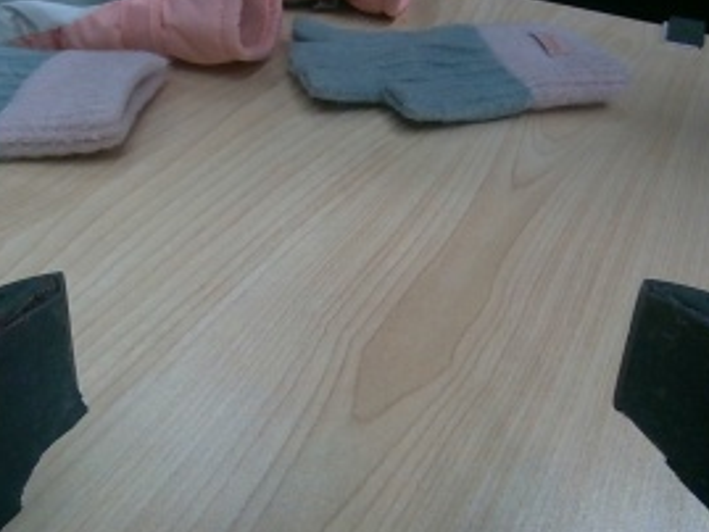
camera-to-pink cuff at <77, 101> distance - 21.9cm
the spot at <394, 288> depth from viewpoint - 18.3cm
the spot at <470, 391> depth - 15.6cm
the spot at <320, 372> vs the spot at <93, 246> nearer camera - The spot at <320, 372>
